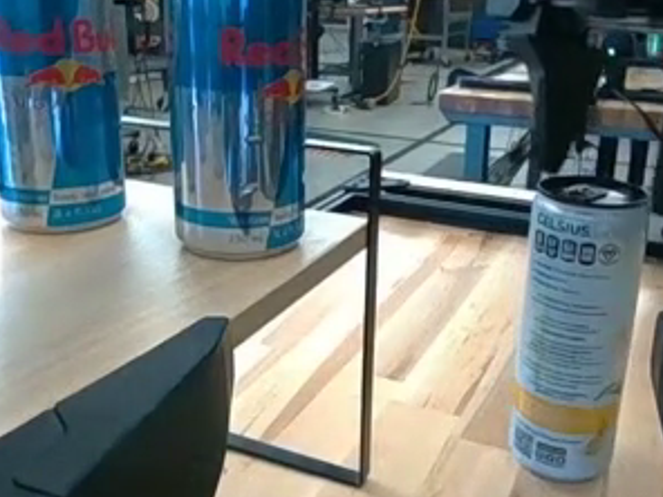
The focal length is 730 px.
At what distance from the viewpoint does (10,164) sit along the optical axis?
310 mm

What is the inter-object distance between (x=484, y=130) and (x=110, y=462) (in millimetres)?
2008

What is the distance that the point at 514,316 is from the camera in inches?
22.94

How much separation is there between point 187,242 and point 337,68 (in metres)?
4.728

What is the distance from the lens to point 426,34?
4.687m

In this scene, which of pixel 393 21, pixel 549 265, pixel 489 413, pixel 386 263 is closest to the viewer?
pixel 549 265

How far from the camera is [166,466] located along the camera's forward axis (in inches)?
3.25

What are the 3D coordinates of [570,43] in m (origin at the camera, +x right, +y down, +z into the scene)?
(0.128, -0.110, 0.379)

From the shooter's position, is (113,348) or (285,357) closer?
(113,348)

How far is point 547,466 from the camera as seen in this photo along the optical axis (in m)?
0.385

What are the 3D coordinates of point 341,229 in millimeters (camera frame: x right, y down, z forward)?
(5, -9, 327)

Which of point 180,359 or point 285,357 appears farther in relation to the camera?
point 285,357

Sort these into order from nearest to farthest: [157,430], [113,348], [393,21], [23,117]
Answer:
[157,430] < [113,348] < [23,117] < [393,21]

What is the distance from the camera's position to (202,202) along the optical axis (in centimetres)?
28.4

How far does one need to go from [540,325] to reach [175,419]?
0.954 feet

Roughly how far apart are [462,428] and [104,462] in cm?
39.5

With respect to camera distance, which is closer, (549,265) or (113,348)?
(113,348)

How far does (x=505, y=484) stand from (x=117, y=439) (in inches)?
14.08

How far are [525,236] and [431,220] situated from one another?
4.31 inches

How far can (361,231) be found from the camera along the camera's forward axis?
1.093ft

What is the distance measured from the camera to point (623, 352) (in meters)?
0.367

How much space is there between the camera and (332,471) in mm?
402

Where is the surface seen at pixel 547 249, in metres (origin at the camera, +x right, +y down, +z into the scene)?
(0.102, 0.000, 0.337)
